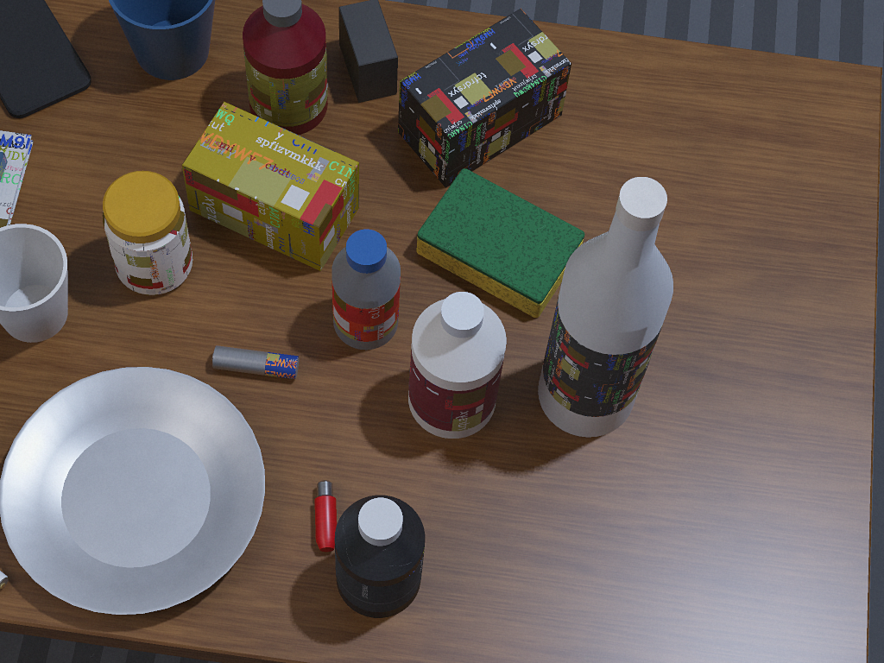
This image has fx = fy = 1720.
Can you tell how far the spot at (108, 489) is from the camera? (in m) Format: JSON
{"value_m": 1.29}

Give the depth of the bottle near (365, 291) relative to the camera. (in m) Format: JSON
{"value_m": 1.28}

Quick sanity check: the battery near (255, 362) more than 3 meters out from the camera? Format: JSON
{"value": false}

Can you tell me which is farther away, the spot at (386, 575) or the spot at (672, 325)? Format: JSON
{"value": "spot at (672, 325)"}

